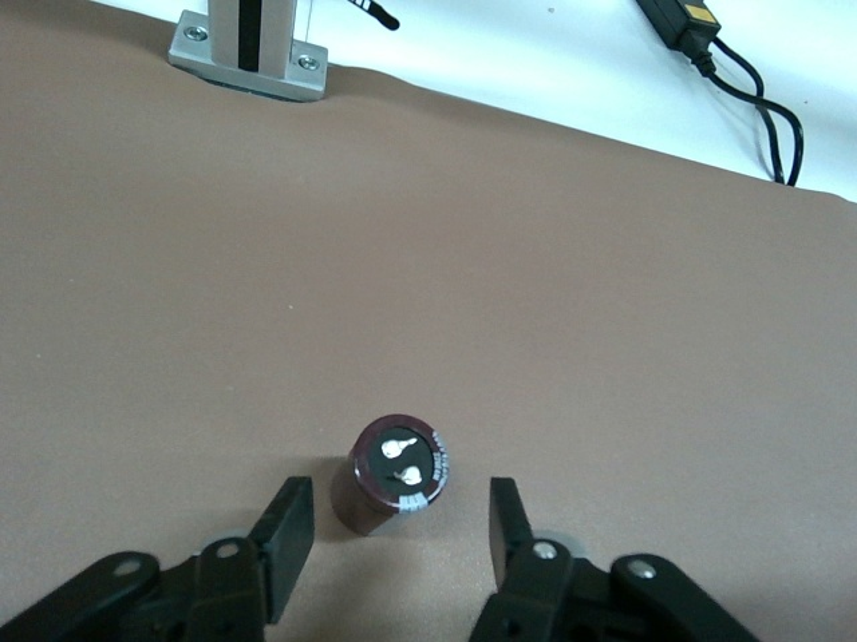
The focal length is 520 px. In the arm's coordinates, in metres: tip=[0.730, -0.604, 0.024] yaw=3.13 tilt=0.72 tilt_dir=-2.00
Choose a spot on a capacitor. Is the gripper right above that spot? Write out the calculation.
Capacitor: at (397, 472)
Going straight down, the gripper lands at: (400, 522)
Gap right in the picture ≈ -0.007 m
Gap up in the picture ≈ 0.010 m
Picture right, in the arm's axes = (cos(yaw), sin(yaw)) = (cos(3.13), sin(3.13)) = (-1.000, 0.012)
Picture up, in the arm's axes = (-sin(yaw), cos(yaw)) = (-0.012, -1.000)
Move = gap right · picture right + gap up · picture up = -0.007 · (-1.000, 0.012) + 0.010 · (-0.012, -1.000) = (0.007, -0.010) m
New position = tip + move = (0.730, -0.604) + (0.007, -0.010) = (0.737, -0.614) m
Length of the move = √(0.007² + (-0.010)²) = 0.012 m
Lined up (within 0.02 m)? 0.012 < 0.02, so yes
